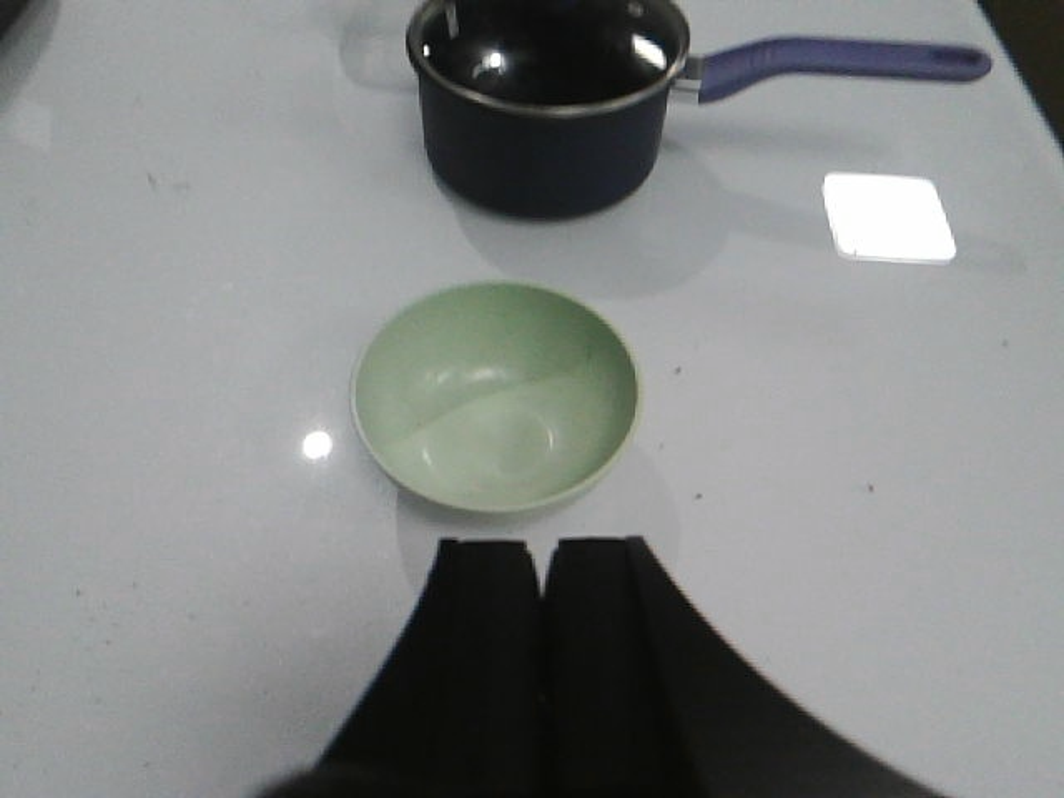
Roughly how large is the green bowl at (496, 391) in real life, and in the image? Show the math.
Physical span ≈ 13.7 cm
Edges: (351, 397), (639, 397)
Span in pixels = 639 - 351 = 288 px
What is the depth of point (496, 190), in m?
0.523
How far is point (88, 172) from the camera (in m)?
0.546
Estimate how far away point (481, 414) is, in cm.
44.8
